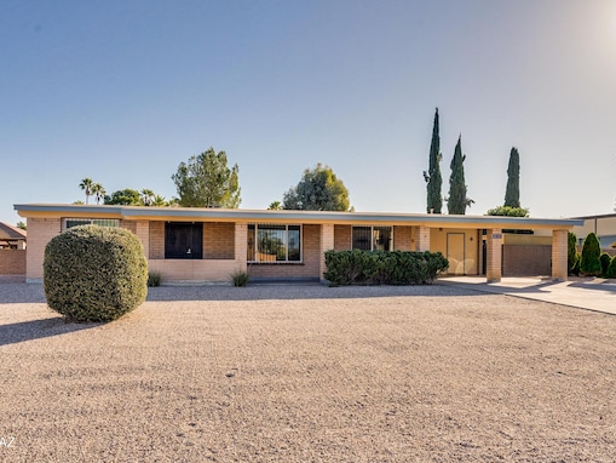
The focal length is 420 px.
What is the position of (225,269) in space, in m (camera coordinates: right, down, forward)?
(-3.06, 1.42, 15.69)

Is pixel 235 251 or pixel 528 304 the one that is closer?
pixel 528 304

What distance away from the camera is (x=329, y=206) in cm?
3569

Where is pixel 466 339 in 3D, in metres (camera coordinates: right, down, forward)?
(2.63, 1.80, 6.98)

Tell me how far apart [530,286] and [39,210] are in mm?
18208

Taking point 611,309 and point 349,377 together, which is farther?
point 611,309

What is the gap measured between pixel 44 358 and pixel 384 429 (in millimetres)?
4634

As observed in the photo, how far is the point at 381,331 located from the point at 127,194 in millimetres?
47694

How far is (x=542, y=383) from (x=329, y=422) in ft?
9.09

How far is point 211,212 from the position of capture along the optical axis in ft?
50.0

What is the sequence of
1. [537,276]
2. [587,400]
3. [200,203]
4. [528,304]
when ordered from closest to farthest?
[587,400] → [528,304] → [537,276] → [200,203]

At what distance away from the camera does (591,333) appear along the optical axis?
24.8 feet

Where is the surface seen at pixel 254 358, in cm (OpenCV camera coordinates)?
(-73, 172, 574)

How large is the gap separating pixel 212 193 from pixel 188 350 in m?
30.9

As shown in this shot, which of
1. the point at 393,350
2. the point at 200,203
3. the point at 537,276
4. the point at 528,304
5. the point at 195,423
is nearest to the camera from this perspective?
the point at 195,423

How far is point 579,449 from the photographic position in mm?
3288

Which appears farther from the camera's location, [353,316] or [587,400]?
[353,316]

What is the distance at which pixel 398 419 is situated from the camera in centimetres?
379

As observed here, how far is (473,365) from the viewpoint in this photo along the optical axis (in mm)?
5536

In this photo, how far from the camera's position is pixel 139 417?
12.4ft

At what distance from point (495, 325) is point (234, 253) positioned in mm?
11074

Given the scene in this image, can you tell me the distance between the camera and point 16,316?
862 cm

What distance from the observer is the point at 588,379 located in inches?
198
